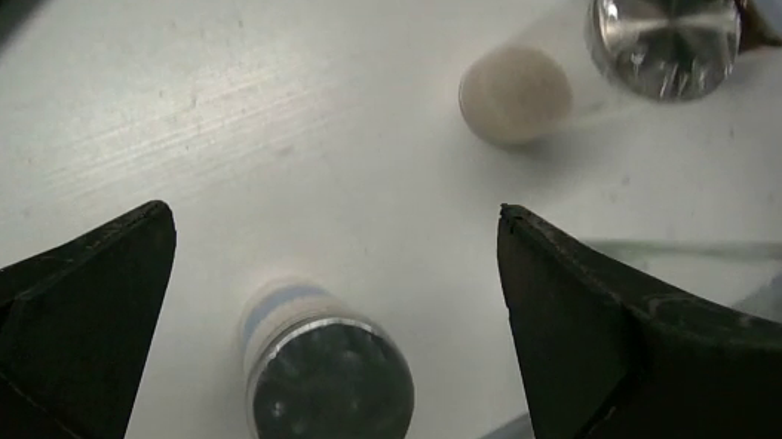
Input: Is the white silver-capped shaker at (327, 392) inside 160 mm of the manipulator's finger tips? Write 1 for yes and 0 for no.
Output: 1
